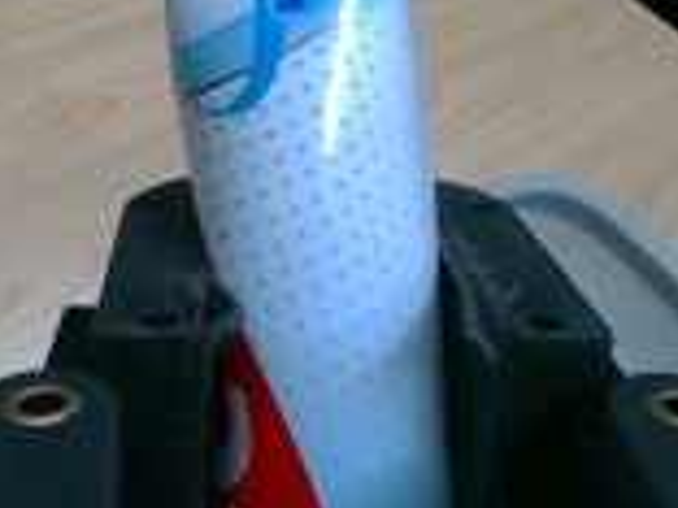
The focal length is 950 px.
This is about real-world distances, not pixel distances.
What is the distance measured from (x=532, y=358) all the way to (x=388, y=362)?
0.01 meters

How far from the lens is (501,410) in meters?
0.08

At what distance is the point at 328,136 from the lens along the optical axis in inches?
3.34

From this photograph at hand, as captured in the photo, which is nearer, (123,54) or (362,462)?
(362,462)

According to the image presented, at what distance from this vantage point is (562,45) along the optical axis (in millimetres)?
483

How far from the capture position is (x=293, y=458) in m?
0.09

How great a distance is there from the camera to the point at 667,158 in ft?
1.48

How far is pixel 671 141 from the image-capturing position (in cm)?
45.9

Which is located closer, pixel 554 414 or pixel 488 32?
pixel 554 414

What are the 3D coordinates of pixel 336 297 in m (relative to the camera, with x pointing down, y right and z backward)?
(0.004, 0.000, -0.086)

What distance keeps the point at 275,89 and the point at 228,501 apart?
1.48 inches

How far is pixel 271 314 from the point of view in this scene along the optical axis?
3.36 inches

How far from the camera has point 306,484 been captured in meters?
0.09

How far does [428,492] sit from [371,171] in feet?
0.10

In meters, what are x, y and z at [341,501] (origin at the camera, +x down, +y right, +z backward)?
(0.022, 0.000, -0.086)

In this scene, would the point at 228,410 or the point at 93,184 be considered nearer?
the point at 228,410

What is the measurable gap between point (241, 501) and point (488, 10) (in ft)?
1.41

